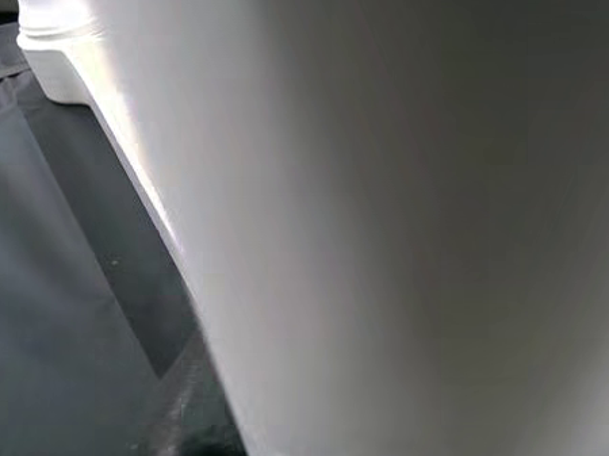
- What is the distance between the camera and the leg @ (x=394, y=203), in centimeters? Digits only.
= 5.1
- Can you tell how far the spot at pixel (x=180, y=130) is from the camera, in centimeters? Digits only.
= 6.5
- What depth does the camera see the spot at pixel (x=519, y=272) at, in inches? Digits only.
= 2.1
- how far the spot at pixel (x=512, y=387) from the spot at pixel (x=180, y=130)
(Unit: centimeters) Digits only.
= 4.9
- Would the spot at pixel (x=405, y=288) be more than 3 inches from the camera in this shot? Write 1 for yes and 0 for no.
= 0
